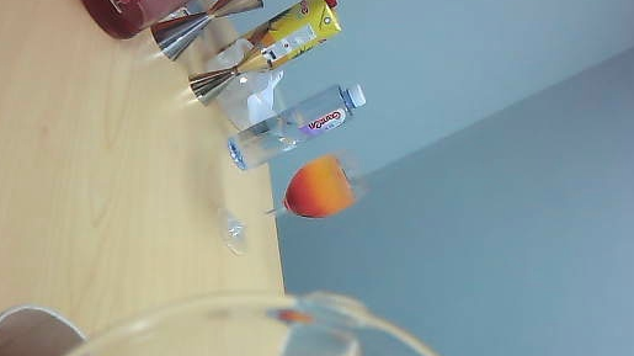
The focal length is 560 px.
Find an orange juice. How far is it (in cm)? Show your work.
Position in the image: (319, 191)
Opposite edges: (286, 206), (345, 176)
Size in the image = √((345 - 286)² + (206 - 176)²) = 66 px
True size ≈ 9.1 cm
Depth = focal length × true size / size in the image = 560 × 9.1 / 66 = 77.2 cm
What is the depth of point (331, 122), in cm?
88.9
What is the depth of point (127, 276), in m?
0.532
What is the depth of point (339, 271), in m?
2.338
